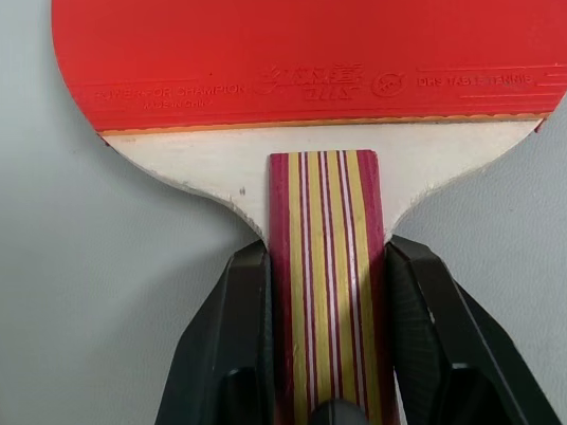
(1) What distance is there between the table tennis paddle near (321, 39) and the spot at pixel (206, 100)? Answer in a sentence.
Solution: Taking depth into account, the table tennis paddle near (321, 39) and the spot at pixel (206, 100) are 3.3cm apart.
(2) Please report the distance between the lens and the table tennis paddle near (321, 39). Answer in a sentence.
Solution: The range from the camera to the table tennis paddle near (321, 39) is 10.7cm.
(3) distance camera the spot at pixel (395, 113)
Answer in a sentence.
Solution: From the viewpoint of this photo, the spot at pixel (395, 113) is 10.2cm away.
